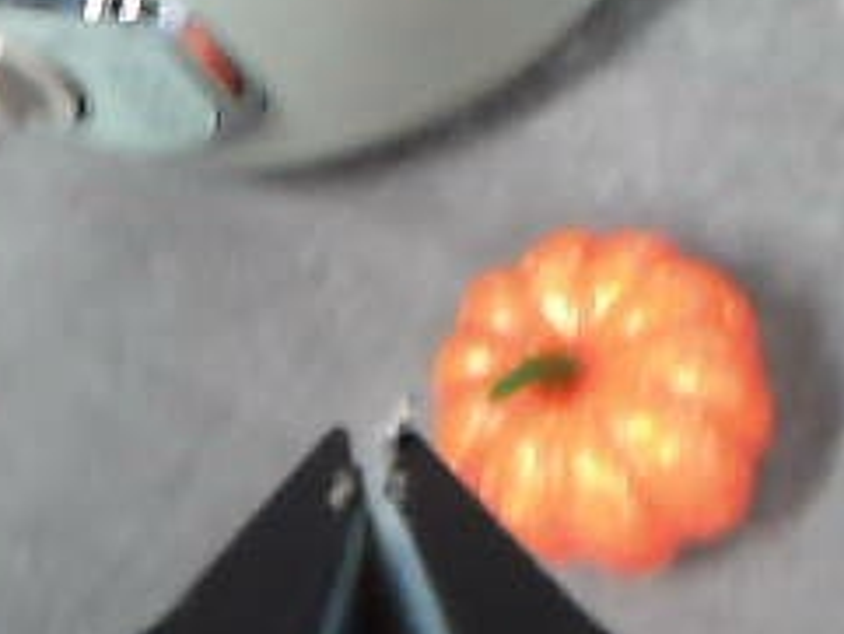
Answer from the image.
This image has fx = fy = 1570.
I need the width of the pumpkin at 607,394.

8.0 centimetres

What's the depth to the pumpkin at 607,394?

36.1 centimetres

